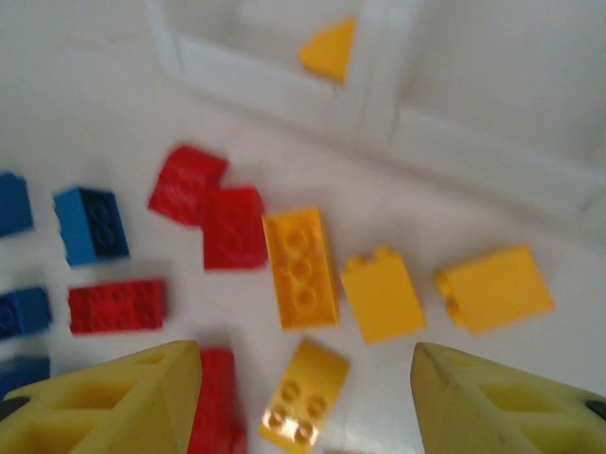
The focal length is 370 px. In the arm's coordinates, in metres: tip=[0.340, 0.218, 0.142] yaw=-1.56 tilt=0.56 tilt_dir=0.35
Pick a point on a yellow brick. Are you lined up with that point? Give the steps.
Yellow brick: at (297, 411)
Spot straight below the gripper: (344, 305)
Offset right in the image ~ -0.028 m
Offset up in the image ~ -0.061 m
Image right, in the arm's axes = (cos(yaw), sin(yaw)) = (cos(-1.56), sin(-1.56)) = (0.011, -1.000)
Image up, in the arm's axes = (-sin(yaw), cos(yaw)) = (1.000, 0.011)
Move = offset right * image right + offset up * image up = -0.028 * (0.011, -1.000) + (-0.061) * (1.000, 0.011) = (-0.061, 0.027) m
Goal = tip + move = (0.340, 0.218) + (-0.061, 0.027) = (0.279, 0.245) m
Distance to move = sqrt((-0.061)**2 + 0.027**2) = 0.067 m
Lined up (within 0.02 m)? 0.067 >= 0.02, so no
